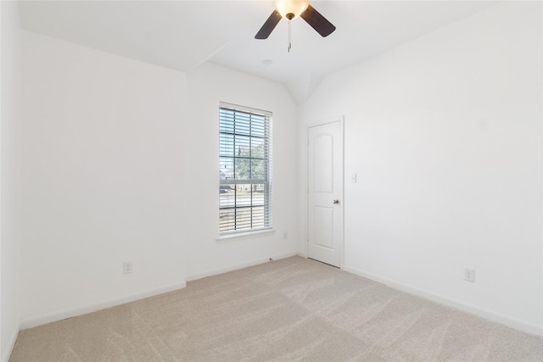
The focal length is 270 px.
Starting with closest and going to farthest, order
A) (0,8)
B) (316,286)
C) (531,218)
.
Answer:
(0,8)
(531,218)
(316,286)

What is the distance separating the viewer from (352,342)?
6.58ft

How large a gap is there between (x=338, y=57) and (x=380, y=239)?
7.52 ft

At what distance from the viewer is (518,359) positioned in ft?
5.99

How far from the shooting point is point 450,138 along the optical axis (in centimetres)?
262

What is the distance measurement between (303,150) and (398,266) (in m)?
2.12

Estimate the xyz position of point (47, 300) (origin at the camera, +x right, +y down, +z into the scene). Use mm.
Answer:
(-1931, 1033, 2297)

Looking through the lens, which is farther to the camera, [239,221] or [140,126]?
[239,221]

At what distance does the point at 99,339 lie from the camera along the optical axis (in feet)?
6.68

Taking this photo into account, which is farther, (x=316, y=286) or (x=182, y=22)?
(x=316, y=286)

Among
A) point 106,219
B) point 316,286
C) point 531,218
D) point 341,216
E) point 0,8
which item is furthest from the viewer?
point 341,216

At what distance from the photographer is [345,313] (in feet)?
8.00

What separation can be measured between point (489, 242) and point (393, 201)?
37.1 inches

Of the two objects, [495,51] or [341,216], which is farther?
[341,216]

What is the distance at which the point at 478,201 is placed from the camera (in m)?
2.44

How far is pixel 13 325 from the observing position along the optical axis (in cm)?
198

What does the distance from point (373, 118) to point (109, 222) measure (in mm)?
3162

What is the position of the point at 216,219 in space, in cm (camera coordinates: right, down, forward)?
(-72, 51, 350)

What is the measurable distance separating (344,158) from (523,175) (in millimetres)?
1816

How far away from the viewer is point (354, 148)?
3510 mm

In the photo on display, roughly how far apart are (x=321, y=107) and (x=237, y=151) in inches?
55.0

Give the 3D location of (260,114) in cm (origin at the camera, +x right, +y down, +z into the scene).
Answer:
(-17, -100, 396)

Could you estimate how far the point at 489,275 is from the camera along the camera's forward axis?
7.80ft
